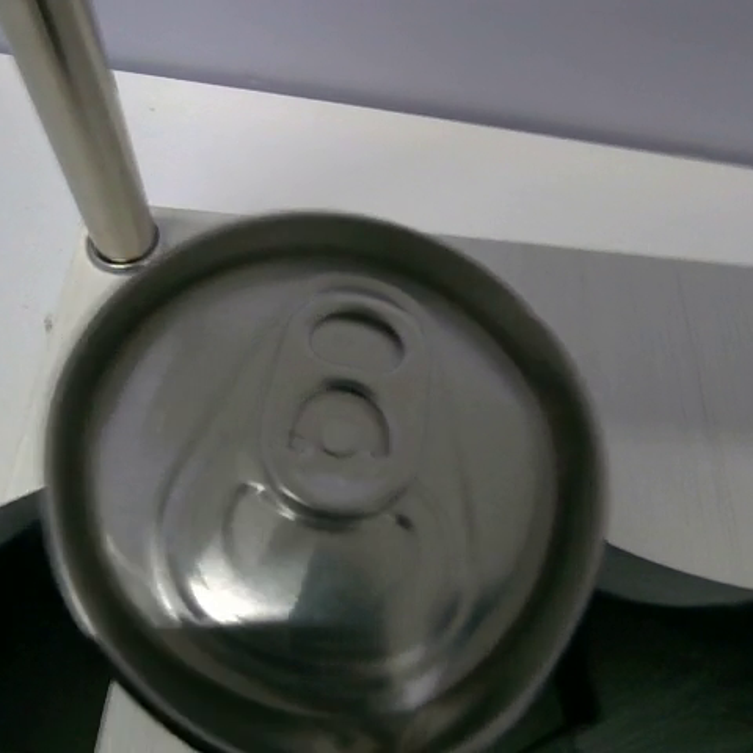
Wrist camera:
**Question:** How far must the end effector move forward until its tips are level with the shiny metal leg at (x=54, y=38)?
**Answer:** 0.080 m.

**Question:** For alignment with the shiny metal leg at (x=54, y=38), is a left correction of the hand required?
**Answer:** Yes.

